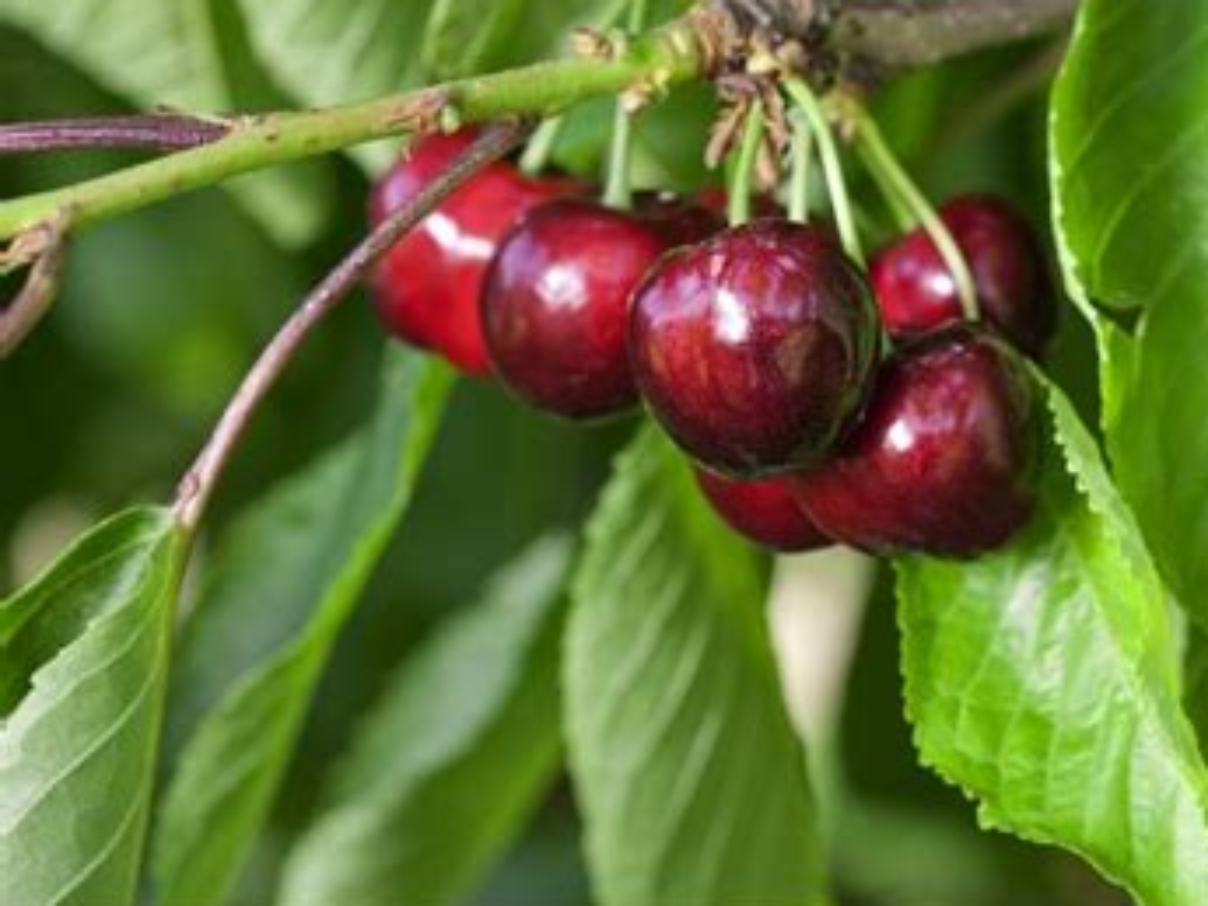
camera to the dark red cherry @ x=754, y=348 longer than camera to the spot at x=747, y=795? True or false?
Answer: False
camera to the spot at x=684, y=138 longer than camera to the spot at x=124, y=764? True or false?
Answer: True
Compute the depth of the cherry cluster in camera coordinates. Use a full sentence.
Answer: Measured from the camera, the cherry cluster is 15.2 in away.
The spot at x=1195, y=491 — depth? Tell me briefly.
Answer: The depth at the spot at x=1195, y=491 is 16.4 in.
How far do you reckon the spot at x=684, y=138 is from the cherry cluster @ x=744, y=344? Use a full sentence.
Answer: The estimated distance from the cherry cluster @ x=744, y=344 to the spot at x=684, y=138 is 5.1 in.
